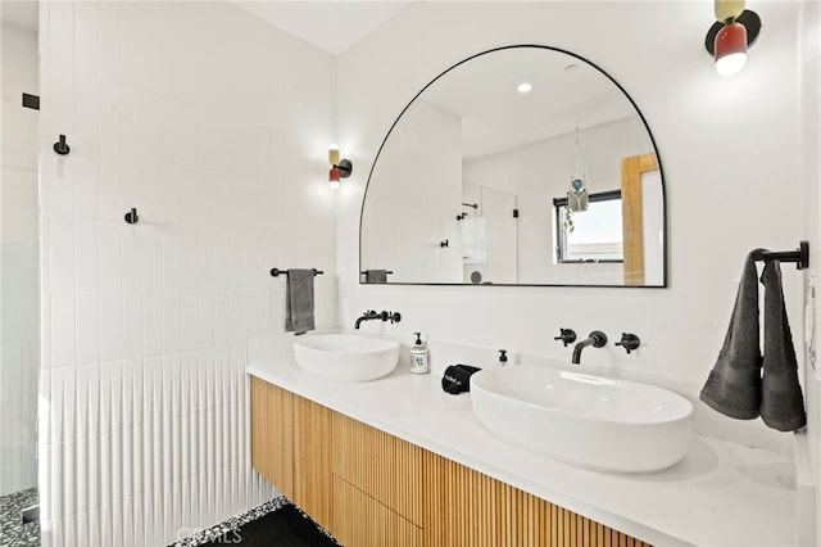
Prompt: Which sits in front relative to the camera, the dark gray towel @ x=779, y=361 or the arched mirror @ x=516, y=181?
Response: the dark gray towel

